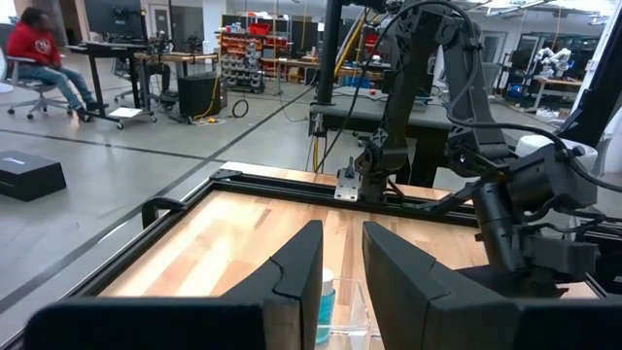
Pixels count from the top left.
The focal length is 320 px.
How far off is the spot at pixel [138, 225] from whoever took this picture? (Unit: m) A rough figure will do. 2.05 m
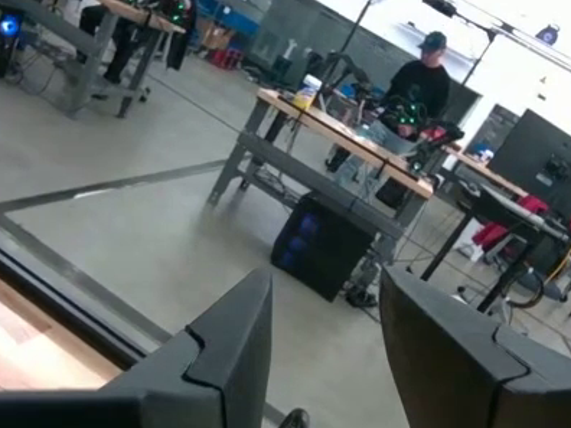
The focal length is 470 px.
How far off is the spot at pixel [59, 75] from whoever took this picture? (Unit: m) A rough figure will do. 3.52 m
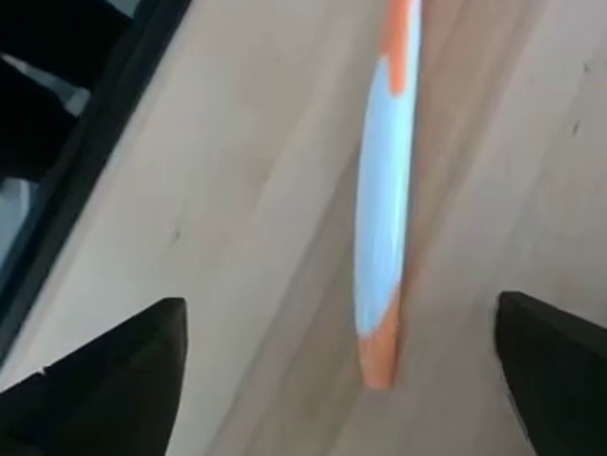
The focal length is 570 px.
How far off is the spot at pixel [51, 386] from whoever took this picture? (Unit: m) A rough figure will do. 0.07 m
